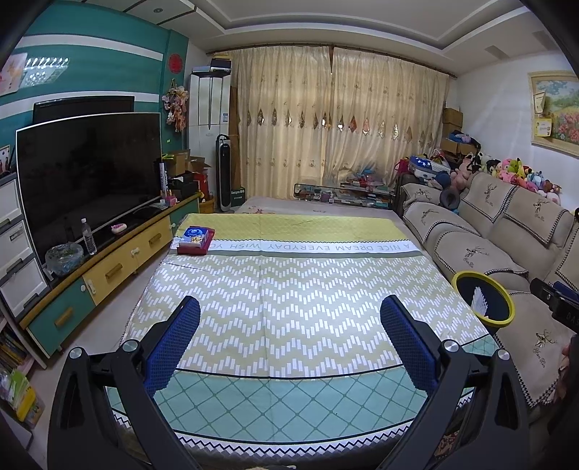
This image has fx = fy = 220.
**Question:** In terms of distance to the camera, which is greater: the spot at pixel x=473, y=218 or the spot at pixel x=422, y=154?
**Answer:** The spot at pixel x=422, y=154

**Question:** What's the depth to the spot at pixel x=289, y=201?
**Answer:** About 2.79 m

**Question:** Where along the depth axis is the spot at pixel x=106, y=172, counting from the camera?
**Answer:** About 1.26 m

